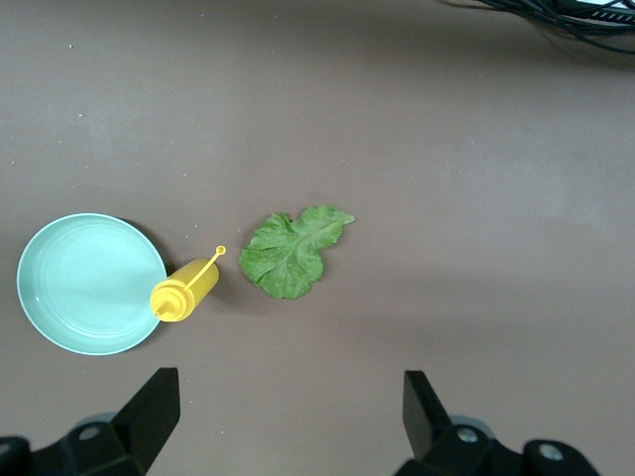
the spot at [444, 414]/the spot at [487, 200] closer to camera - the spot at [444, 414]
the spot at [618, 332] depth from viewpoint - 61 centimeters
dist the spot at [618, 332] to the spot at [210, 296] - 64 centimeters
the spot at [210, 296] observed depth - 56 centimeters
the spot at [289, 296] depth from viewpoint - 56 centimeters
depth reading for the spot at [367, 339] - 58 centimeters
